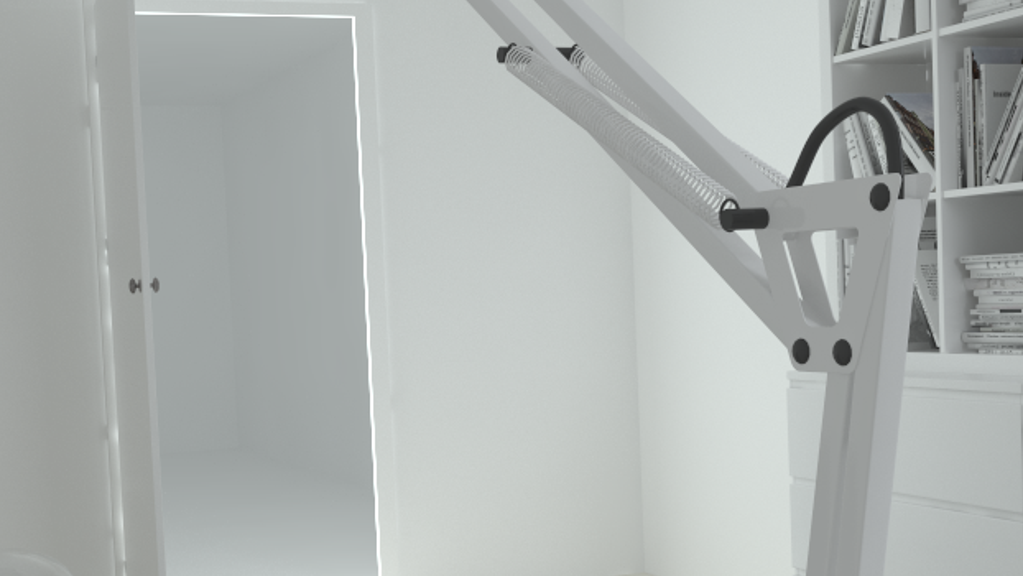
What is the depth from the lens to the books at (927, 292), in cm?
357.6
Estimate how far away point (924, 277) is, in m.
3.639
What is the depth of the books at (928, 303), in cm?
356.1
